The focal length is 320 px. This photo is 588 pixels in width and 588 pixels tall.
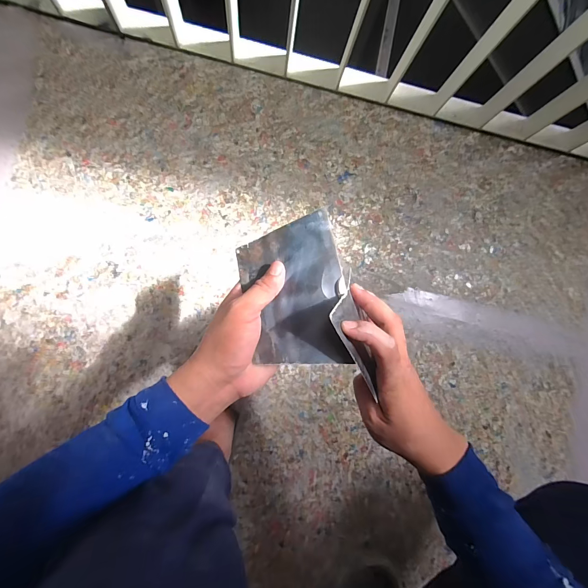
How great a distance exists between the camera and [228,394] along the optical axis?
0.281 metres

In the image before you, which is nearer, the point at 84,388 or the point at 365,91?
the point at 84,388

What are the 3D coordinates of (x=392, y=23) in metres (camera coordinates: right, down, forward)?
(0.362, -0.998, 1.169)

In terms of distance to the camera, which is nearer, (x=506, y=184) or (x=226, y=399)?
(x=226, y=399)

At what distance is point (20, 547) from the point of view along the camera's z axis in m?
0.196

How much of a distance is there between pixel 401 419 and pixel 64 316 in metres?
0.560

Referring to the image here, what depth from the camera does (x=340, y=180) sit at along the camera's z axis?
0.607 meters

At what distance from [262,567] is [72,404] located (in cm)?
42.9

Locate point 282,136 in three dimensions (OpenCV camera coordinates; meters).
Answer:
(-0.021, -0.298, 0.599)

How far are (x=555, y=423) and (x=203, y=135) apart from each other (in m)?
0.871

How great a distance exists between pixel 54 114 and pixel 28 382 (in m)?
0.467

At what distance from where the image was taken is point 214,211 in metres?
0.578

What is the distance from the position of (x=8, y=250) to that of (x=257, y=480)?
1.911 feet

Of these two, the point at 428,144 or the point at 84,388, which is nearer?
the point at 84,388

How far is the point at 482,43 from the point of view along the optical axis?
49.6 centimetres

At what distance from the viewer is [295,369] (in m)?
0.574

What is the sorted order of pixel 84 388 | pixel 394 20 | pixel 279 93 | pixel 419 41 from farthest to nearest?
1. pixel 394 20
2. pixel 279 93
3. pixel 84 388
4. pixel 419 41

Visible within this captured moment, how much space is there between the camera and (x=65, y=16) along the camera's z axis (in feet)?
1.845

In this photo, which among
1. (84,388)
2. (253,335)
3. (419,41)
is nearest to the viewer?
(253,335)

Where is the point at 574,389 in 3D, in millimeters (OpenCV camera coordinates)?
(556, 189, 627)

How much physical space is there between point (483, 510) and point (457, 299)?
421 millimetres

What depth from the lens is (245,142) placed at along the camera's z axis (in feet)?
1.938

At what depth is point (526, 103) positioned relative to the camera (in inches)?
24.85
